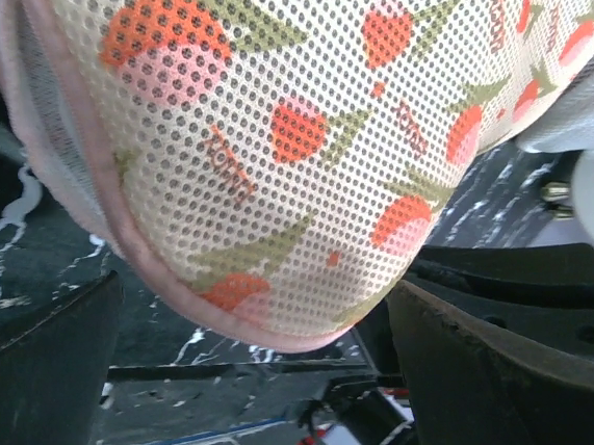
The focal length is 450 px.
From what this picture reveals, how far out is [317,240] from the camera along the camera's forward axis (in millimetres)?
136

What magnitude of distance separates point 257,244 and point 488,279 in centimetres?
11.9

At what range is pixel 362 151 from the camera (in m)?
0.140

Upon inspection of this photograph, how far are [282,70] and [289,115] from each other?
0.46 inches

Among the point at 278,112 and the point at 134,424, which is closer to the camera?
the point at 278,112

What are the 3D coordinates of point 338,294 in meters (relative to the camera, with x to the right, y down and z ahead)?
(0.013, 0.024, 0.150)

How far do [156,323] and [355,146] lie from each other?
14.6 cm

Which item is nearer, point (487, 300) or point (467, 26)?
point (467, 26)

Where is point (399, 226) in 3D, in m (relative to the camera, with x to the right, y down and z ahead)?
(0.035, 0.001, 0.158)

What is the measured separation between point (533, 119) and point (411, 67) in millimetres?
138

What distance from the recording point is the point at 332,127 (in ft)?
0.427

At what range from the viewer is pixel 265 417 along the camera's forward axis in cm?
41.2

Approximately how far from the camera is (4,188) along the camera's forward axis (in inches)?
5.29

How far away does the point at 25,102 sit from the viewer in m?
0.109

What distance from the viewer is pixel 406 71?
0.145 metres

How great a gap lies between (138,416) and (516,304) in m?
0.222

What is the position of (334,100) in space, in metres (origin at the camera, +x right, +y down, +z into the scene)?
(0.010, -0.034, 0.128)

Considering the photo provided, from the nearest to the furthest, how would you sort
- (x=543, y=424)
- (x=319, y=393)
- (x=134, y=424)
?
1. (x=543, y=424)
2. (x=134, y=424)
3. (x=319, y=393)

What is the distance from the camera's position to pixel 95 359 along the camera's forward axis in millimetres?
120

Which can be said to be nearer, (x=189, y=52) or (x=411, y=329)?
(x=189, y=52)

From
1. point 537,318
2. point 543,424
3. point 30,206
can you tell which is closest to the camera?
point 543,424

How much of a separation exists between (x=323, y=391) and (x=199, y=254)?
407 millimetres

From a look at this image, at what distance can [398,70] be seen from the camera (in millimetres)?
142
